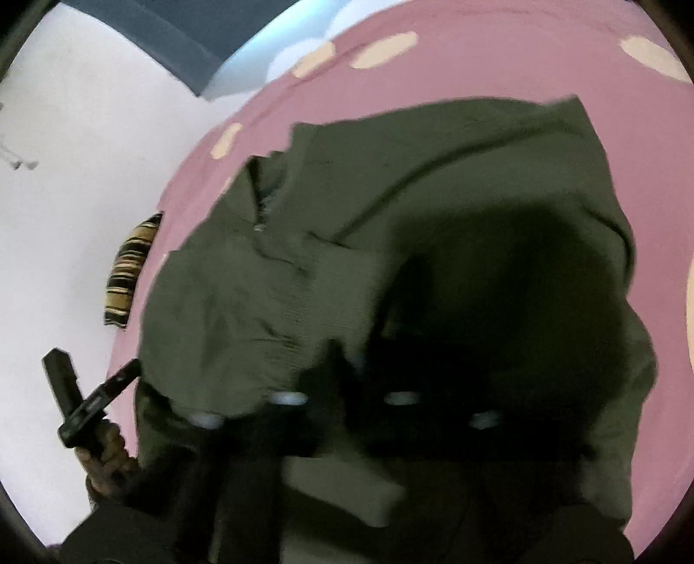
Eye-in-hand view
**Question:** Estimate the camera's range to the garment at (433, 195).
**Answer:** 15.1 cm

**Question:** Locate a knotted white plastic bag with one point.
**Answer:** no knotted white plastic bag visible

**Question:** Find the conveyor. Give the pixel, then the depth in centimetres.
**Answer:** can't see any conveyor

